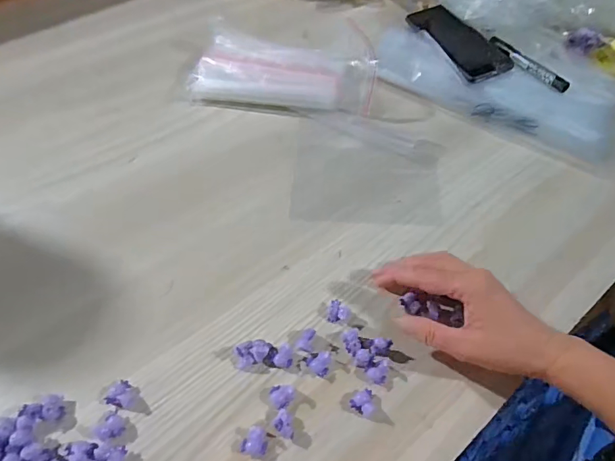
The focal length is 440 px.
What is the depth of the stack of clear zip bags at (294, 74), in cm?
51.8
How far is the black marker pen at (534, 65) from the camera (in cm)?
59.7
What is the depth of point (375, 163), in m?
0.48
